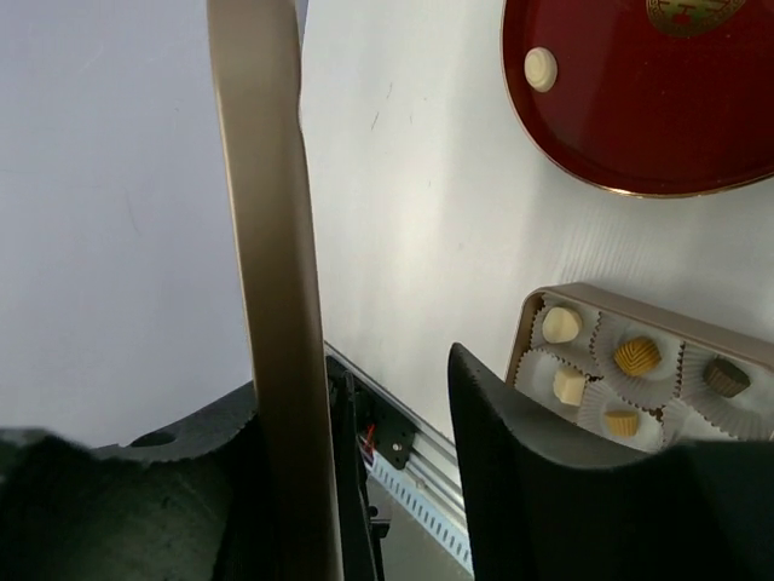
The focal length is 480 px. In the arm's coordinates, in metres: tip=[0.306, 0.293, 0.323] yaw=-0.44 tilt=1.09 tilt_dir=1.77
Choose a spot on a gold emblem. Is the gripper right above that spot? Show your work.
Gold emblem: at (703, 21)
Going straight down, the gripper lands at: (692, 294)
Offset right in the picture ≈ -0.001 m
Offset up in the picture ≈ 0.192 m
Picture right, in the arm's axes = (cos(yaw), sin(yaw)) = (cos(-0.44), sin(-0.44)) = (0.905, -0.426)
Picture up, in the arm's axes = (-sin(yaw), cos(yaw)) = (0.426, 0.905)
Move = offset right × picture right + offset up × picture up = -0.001 × (0.905, -0.426) + 0.192 × (0.426, 0.905) = (0.081, 0.174) m
New position = tip + move = (0.306, 0.293) + (0.081, 0.174) = (0.387, 0.467) m
Length of the move = √(0.081² + 0.174²) = 0.192 m
Lined up (within 0.02 m)? 0.192 ≥ 0.02, so no
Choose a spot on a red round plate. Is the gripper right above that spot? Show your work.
Red round plate: at (657, 108)
Going straight down, the gripper lands at: (692, 294)
Offset right in the picture ≈ -0.028 m
Offset up in the picture ≈ 0.139 m
Picture right, in the arm's axes = (cos(yaw), sin(yaw)) = (cos(-0.44), sin(-0.44)) = (0.905, -0.426)
Picture up, in the arm's axes = (-sin(yaw), cos(yaw)) = (0.426, 0.905)
Move = offset right × picture right + offset up × picture up = -0.028 × (0.905, -0.426) + 0.139 × (0.426, 0.905) = (0.034, 0.138) m
New position = tip + move = (0.306, 0.293) + (0.034, 0.138) = (0.340, 0.431) m
Length of the move = √(0.034² + 0.138²) = 0.142 m
Lined up (within 0.02 m)? 0.142 ≥ 0.02, so no
